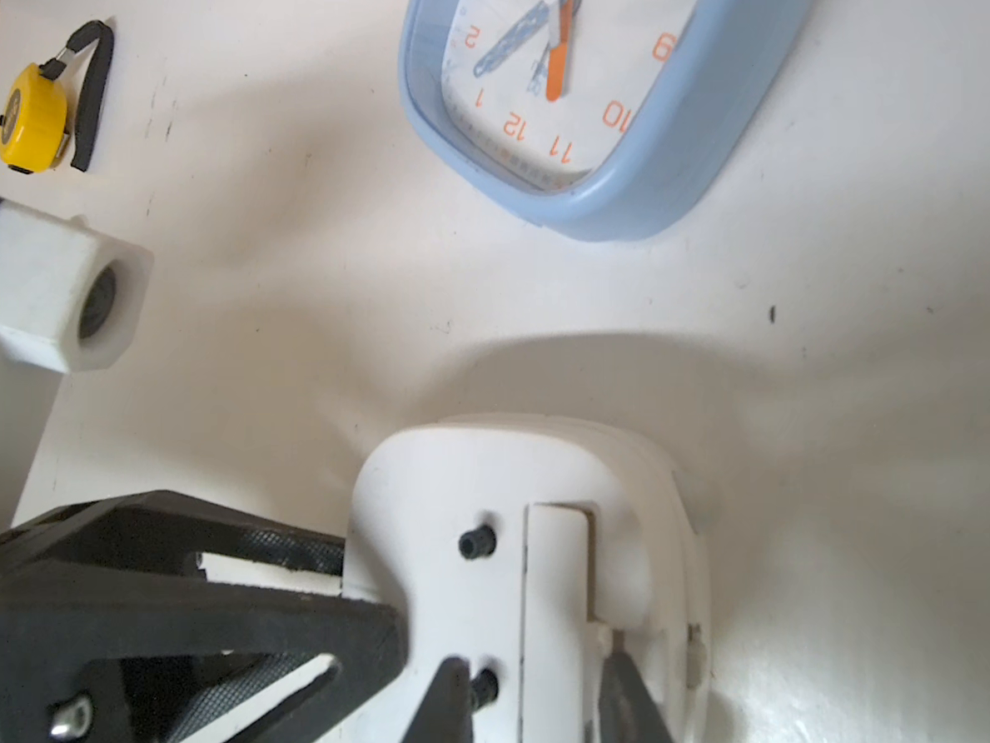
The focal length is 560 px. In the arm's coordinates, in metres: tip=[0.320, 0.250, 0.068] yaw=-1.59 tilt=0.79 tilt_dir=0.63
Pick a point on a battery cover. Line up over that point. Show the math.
Battery cover: pixel (555, 617)
Where the gripper would land: (581, 652)
Offset right in the picture ≈ -0.006 m
Offset up in the picture ≈ 0.005 m
Picture right, in the arm's axes = (cos(yaw), sin(yaw)) = (cos(-1.59), sin(-1.59)) = (-0.019, -1.000)
Picture up, in the arm's axes = (-sin(yaw), cos(yaw)) = (1.000, -0.019)
Move = offset right × picture right + offset up × picture up = -0.006 × (-0.019, -1.000) + 0.005 × (1.000, -0.019) = (0.005, 0.006) m
New position = tip + move = (0.320, 0.250) + (0.005, 0.006) = (0.325, 0.256) m
Length of the move = √(0.005² + 0.006²) = 0.008 m
Lined up already (within 0.02 m)? 0.008 < 0.02, so yes
